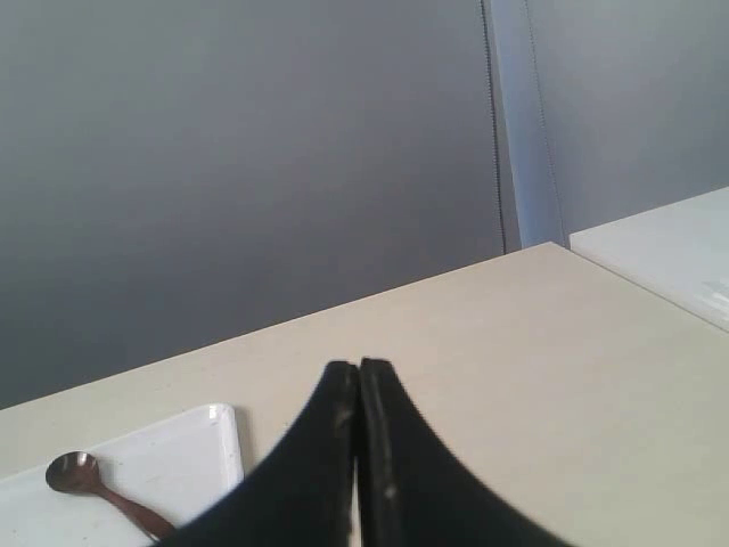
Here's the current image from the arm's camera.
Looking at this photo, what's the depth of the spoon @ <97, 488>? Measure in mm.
471
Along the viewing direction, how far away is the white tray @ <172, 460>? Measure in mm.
484
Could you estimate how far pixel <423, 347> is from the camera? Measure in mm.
565
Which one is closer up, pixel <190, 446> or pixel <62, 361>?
pixel <190, 446>
